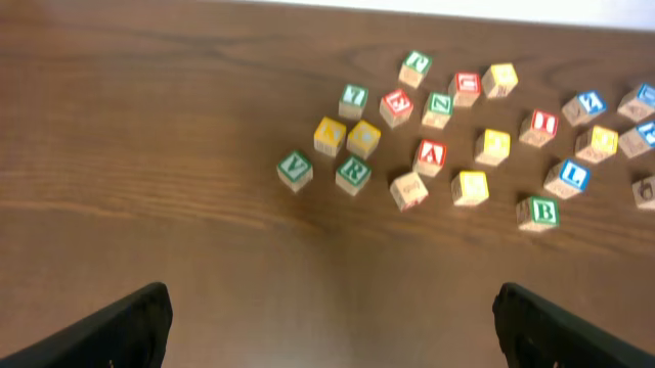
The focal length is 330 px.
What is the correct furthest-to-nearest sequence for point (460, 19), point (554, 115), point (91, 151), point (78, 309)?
point (460, 19) → point (554, 115) → point (91, 151) → point (78, 309)

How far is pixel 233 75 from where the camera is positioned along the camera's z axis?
1.500ft

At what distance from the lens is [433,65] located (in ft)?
1.541

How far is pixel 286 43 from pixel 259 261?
310 millimetres

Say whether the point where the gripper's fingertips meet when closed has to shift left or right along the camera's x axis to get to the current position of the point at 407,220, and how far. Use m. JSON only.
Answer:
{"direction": "right", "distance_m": 0.092}

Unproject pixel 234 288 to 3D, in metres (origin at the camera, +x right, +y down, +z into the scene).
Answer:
(-0.103, 0.112, 0.358)

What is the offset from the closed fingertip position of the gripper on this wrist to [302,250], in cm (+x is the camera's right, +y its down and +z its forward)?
(-3.0, 4.1, 27.9)

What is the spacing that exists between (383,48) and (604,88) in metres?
0.316

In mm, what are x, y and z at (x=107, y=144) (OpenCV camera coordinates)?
(-281, -51, 416)

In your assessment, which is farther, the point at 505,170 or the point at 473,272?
the point at 505,170

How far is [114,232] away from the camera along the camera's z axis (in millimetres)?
377

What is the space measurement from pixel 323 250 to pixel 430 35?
0.354m

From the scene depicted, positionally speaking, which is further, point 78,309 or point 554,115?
point 554,115

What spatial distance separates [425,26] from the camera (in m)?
0.496

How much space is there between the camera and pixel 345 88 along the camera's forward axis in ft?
1.366

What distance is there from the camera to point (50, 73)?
17.85 inches

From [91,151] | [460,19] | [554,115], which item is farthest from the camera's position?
[460,19]

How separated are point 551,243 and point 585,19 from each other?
363 mm

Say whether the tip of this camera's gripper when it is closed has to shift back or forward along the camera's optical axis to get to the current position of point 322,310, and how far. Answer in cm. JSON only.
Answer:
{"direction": "forward", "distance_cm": 25.7}

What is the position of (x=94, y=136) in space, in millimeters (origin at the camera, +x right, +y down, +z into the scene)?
(-300, -62, 420)

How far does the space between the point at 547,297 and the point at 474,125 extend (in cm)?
22.2

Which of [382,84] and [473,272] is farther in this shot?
[382,84]

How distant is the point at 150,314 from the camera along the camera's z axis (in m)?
0.086

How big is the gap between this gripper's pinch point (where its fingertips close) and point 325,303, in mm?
276

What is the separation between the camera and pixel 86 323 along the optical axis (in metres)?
0.069

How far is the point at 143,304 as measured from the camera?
0.082 metres

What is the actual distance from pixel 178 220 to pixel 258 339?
162mm
